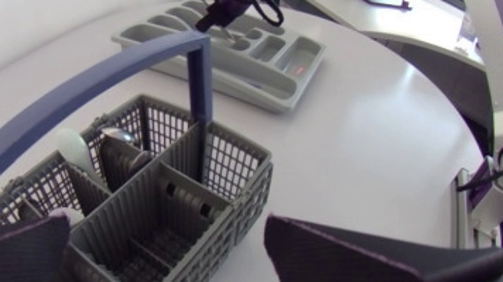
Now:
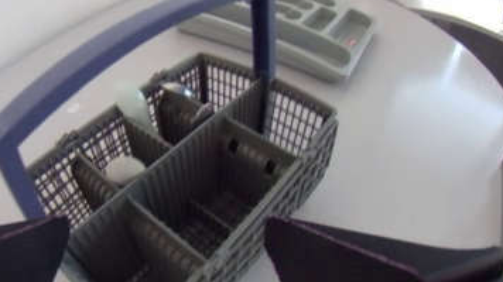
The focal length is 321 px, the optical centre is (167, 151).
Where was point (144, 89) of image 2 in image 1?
[85, 134]
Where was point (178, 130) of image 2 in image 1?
[119, 172]
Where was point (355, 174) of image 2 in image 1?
[297, 206]
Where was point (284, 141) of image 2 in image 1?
[223, 180]
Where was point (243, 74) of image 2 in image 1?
[182, 116]
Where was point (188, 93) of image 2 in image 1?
[128, 138]
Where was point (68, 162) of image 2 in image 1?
[15, 206]
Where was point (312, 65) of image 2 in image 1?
[257, 97]
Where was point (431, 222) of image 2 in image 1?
hidden
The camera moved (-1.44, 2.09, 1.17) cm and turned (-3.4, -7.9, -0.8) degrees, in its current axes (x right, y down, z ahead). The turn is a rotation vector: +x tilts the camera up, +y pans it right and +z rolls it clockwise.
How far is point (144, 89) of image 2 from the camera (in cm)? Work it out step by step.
Same point in image 1: (85, 134)
Lens distortion: small
Corrected for the turn = (85, 134) rotated by (3.4, 7.9, 0.8) degrees = (131, 115)
Parallax in y = 115 - 89 = 26 px
Pixels from centre = 115 - 151 = -36 px
Depth = (focal length * move down - pixels from centre * move ahead) / parallax = (321 * 2.09 - (-36) * 1.17) / 26 = (670.89 - (-42.12)) / 26 = 713.01 / 26 = 27.4 cm
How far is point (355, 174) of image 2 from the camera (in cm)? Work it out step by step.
Same point in image 1: (297, 206)
Lens distortion: too large to triangulate
Depth ~ 32.3 cm
